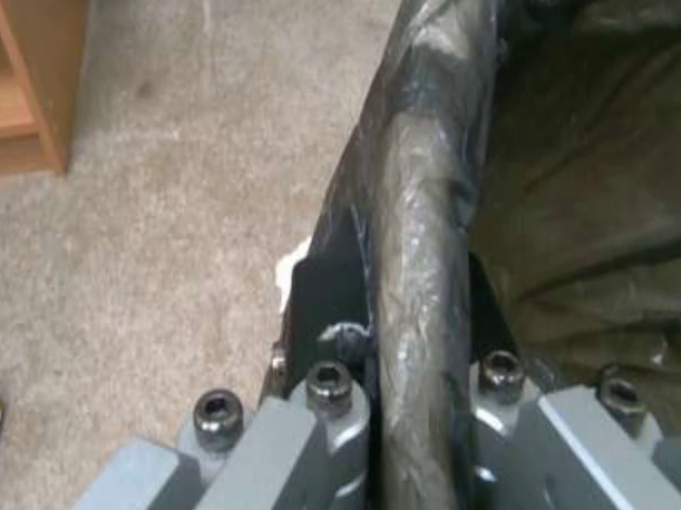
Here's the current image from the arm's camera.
From the lens, the spot at pixel (195, 43) is about 79cm away.
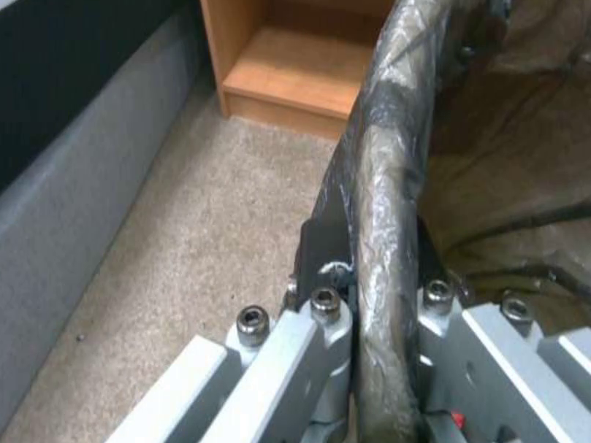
From the lens, the spot at pixel (347, 93) is about 70cm away.
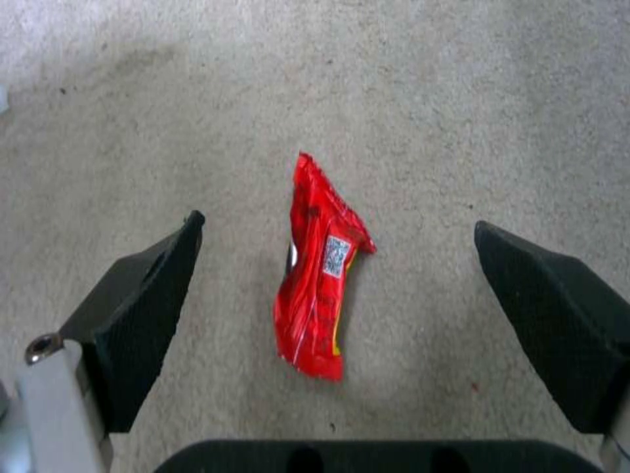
From the lens, the red wrapper @ (318, 279) is about 14cm away.
